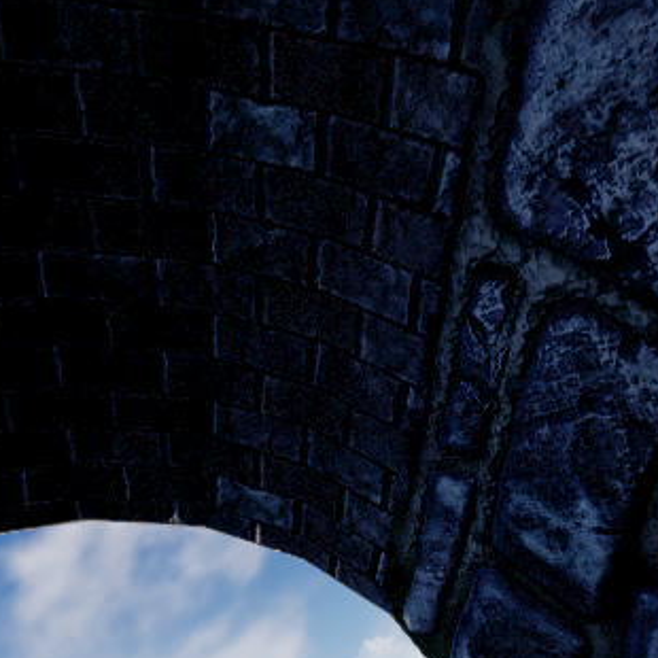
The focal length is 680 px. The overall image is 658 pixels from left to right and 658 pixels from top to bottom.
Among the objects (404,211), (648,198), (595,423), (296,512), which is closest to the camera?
(648,198)

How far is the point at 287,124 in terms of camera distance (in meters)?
1.81

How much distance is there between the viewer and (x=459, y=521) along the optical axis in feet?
6.36

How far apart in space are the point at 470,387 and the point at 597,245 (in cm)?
54

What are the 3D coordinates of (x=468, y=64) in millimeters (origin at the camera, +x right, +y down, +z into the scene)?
(310, -576, 1475)

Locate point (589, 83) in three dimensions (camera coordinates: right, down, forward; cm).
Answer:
(51, -48, 129)

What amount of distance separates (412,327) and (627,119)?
2.58 feet

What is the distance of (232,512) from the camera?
2604 mm

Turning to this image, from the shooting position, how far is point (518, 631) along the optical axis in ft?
6.20

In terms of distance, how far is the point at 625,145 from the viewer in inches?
49.9

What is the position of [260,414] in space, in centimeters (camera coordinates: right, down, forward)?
(-22, 29, 232)

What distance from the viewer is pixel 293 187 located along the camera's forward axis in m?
1.89

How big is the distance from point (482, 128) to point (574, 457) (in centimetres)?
80

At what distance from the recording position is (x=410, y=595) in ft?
7.30

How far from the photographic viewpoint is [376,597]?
7.80ft

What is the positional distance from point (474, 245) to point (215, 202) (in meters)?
0.79

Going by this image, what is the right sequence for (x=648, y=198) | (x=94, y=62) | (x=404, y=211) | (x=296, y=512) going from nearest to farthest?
(x=648, y=198) < (x=404, y=211) < (x=94, y=62) < (x=296, y=512)

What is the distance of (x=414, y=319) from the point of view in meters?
1.82

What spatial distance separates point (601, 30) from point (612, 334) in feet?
1.98

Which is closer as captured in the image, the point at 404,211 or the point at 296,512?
the point at 404,211

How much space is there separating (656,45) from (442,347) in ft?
2.87

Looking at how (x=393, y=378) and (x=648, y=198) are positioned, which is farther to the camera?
(x=393, y=378)
